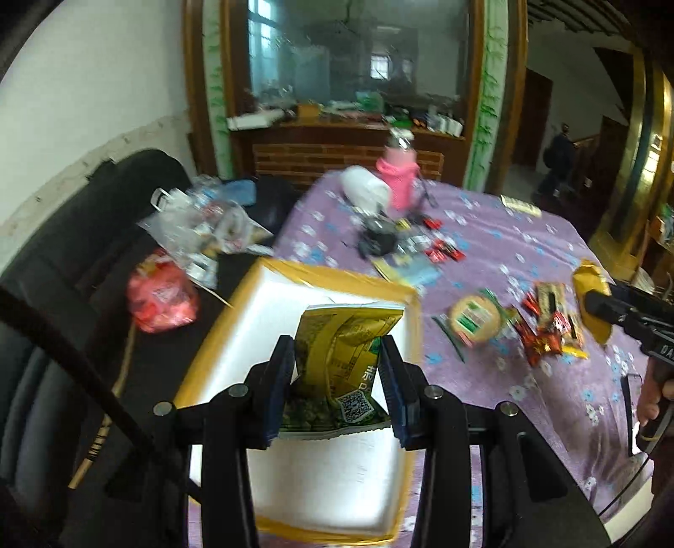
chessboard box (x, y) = No chessboard box in this image
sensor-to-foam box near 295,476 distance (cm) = 19.9
